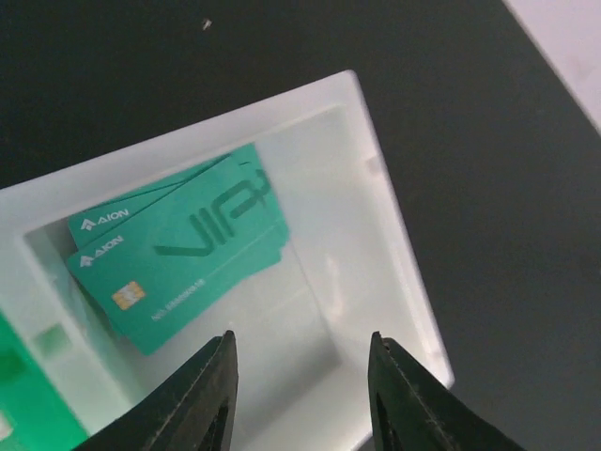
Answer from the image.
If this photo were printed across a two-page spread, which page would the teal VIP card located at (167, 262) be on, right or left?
left
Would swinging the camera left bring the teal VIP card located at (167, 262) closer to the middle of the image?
yes
